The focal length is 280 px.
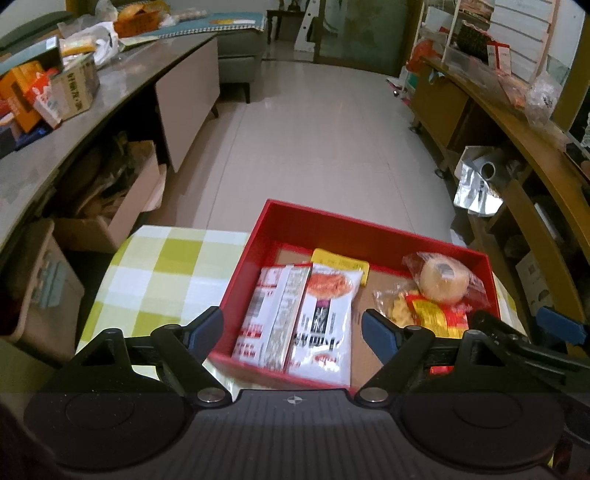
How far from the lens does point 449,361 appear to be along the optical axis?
0.269 ft

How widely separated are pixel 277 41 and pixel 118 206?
114.95 inches

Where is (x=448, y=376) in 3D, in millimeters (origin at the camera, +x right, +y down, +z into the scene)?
(42, 34, 61)

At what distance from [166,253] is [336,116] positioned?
1133 mm

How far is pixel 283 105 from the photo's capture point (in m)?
1.233

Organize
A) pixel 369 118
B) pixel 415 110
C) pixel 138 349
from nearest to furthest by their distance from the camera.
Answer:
1. pixel 138 349
2. pixel 415 110
3. pixel 369 118

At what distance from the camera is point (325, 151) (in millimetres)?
990

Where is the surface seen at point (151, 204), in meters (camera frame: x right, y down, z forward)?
(-0.331, -0.102, 0.569)

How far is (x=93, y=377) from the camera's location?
55 mm

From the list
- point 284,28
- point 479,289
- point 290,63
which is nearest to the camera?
point 479,289

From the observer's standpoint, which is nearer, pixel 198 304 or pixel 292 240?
pixel 198 304

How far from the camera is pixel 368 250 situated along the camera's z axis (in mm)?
328

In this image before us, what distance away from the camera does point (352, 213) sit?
0.803 metres

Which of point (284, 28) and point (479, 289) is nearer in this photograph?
point (479, 289)

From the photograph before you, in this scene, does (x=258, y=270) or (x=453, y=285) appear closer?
(x=453, y=285)

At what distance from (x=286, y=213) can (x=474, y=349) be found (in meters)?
0.262

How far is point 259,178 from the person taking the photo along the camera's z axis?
863 mm

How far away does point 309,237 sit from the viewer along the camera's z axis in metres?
0.338

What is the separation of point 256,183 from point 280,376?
2.398 feet

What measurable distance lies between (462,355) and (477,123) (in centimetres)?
101.9

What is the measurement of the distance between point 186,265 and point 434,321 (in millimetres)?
294

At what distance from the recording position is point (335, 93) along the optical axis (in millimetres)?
1408

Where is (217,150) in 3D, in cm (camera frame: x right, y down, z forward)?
(-28.9, -36.5, 94.5)
